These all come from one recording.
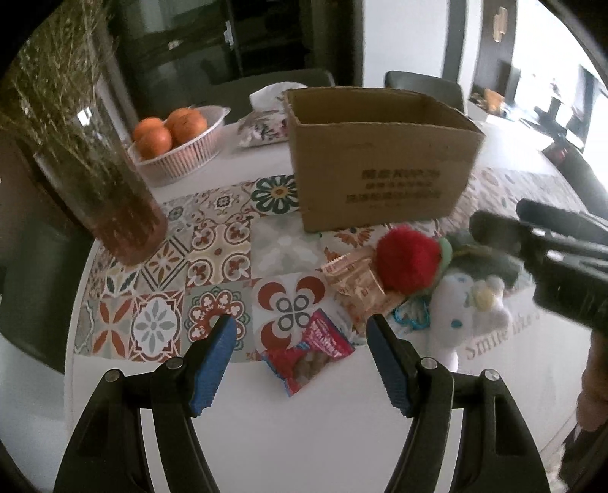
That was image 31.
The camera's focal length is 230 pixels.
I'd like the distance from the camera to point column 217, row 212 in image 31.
35.4 centimeters
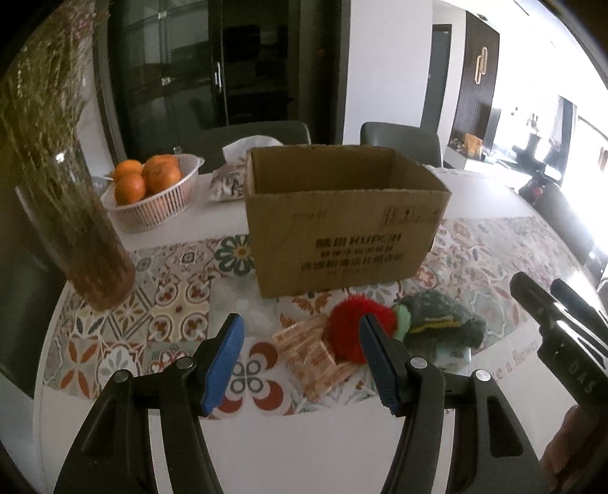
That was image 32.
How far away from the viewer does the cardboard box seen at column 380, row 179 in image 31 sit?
24.1 centimeters
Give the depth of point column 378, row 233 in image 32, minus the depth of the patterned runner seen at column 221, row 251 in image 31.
-6.1 centimeters
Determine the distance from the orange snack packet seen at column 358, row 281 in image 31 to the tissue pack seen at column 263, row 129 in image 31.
36.8 centimeters
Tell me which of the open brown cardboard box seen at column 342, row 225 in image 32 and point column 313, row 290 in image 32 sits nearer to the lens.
The open brown cardboard box seen at column 342, row 225 in image 32
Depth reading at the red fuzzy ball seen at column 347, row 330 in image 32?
22.4 centimeters
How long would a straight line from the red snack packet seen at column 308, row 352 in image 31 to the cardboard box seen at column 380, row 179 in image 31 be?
19.9 centimeters
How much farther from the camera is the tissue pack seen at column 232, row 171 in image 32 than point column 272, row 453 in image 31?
28.9 centimeters
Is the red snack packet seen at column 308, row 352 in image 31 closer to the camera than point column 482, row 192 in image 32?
Yes
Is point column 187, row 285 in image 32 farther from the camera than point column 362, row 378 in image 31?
Yes
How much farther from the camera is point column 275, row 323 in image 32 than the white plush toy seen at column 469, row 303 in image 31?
9.8 centimeters
